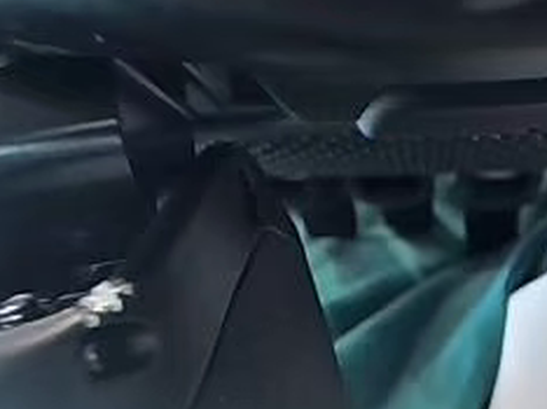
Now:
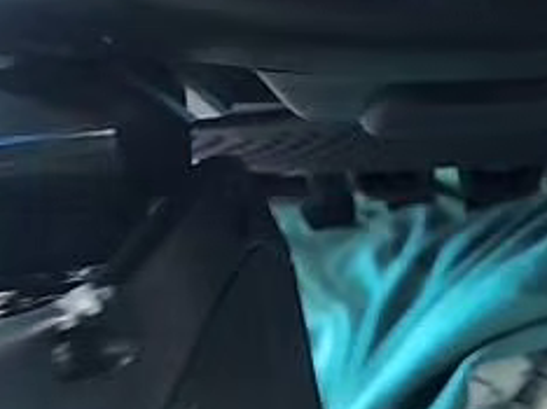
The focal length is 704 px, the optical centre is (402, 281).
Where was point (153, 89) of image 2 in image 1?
on the gripper
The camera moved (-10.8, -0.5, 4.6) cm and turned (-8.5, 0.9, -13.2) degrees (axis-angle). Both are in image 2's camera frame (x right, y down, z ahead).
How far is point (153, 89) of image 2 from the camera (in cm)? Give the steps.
In image 1: it moves with the camera, so can't triangulate
Depth ~ 6.1 cm
